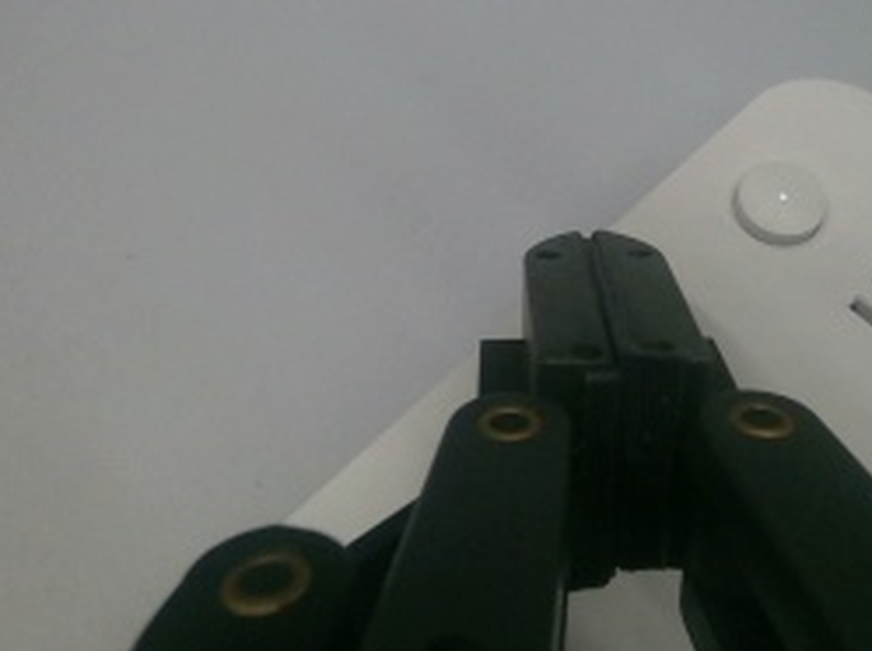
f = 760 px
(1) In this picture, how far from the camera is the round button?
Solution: About 12.2 centimeters.
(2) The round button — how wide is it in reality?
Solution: Close to 1.5 centimeters.
